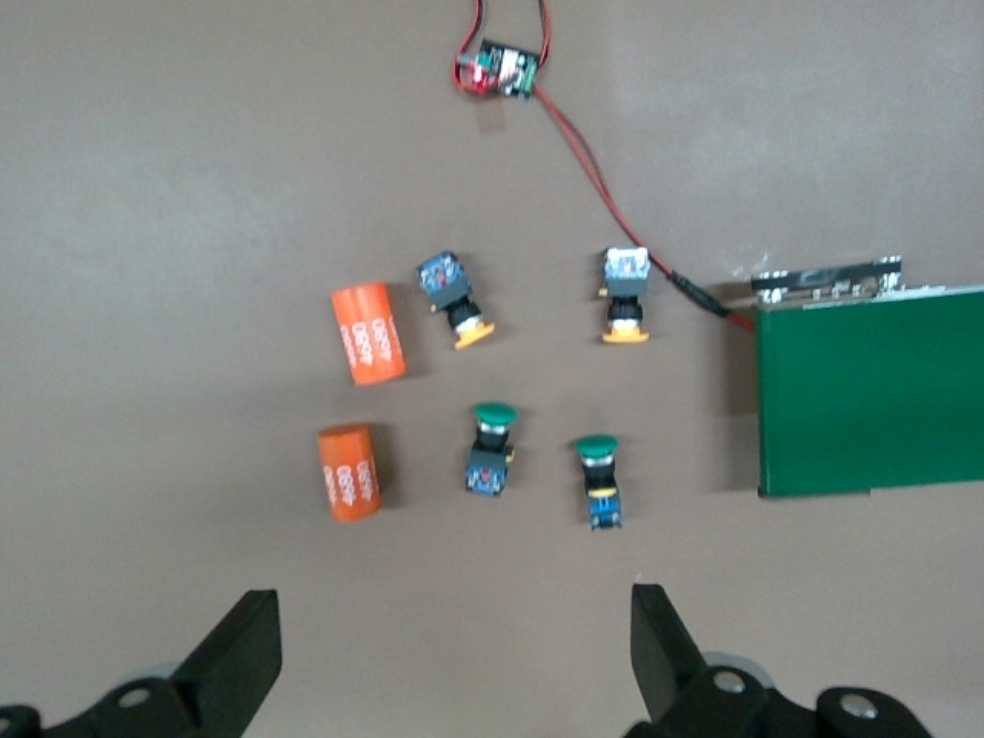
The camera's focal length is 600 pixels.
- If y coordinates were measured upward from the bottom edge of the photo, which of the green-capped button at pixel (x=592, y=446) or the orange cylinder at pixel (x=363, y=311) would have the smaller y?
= the green-capped button
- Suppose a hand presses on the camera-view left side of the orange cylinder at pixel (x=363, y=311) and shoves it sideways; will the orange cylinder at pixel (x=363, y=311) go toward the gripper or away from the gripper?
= toward the gripper
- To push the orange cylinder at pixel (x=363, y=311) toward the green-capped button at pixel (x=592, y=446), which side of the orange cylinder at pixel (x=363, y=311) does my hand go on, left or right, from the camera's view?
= left
